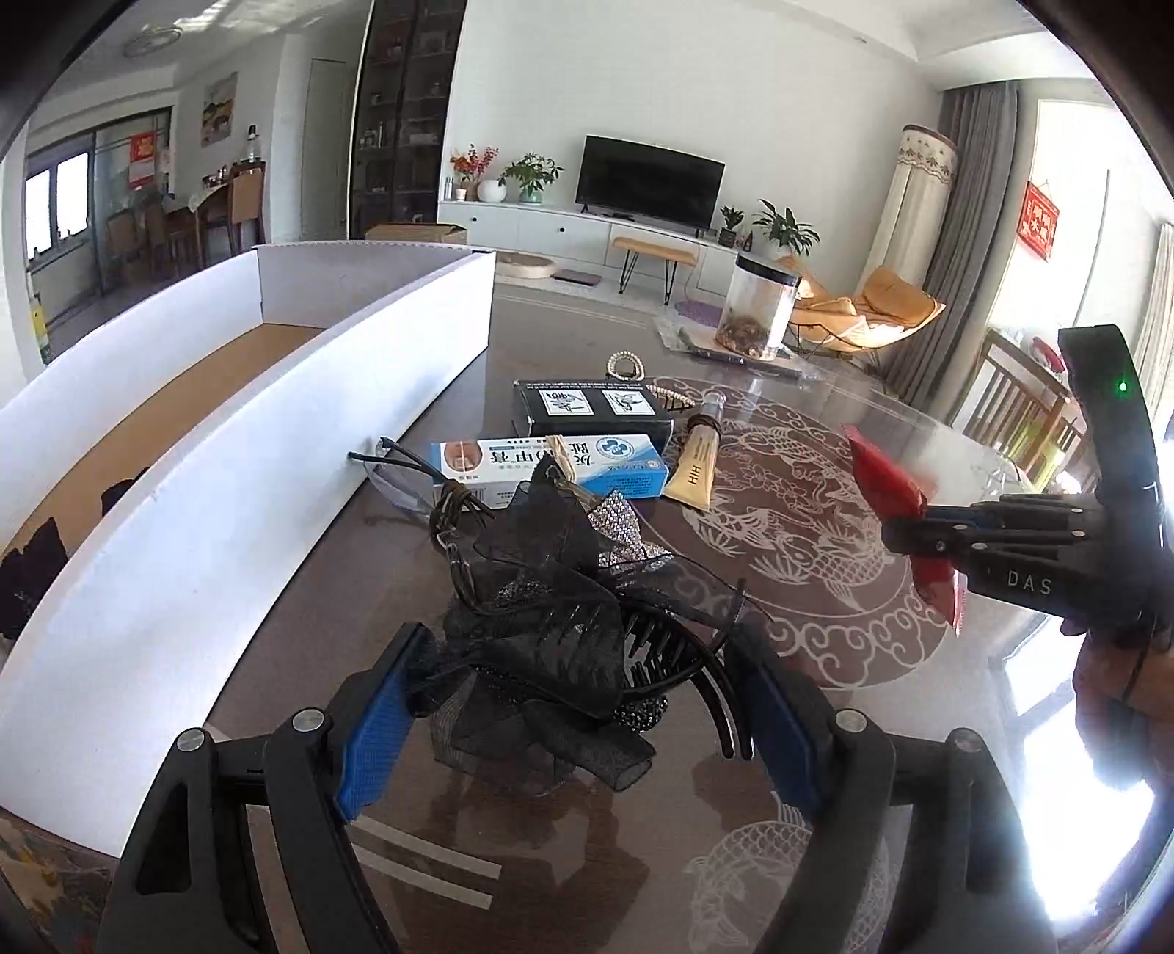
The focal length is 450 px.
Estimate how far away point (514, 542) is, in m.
0.13
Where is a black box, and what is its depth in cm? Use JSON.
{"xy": [593, 415], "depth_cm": 29.6}
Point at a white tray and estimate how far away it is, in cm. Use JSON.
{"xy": [293, 456], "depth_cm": 18.5}
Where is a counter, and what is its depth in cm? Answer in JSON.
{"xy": [806, 514], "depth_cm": 31.3}
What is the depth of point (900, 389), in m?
2.17
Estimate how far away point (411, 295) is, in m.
0.25
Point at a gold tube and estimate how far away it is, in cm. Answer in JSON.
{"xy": [696, 470], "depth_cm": 31.0}
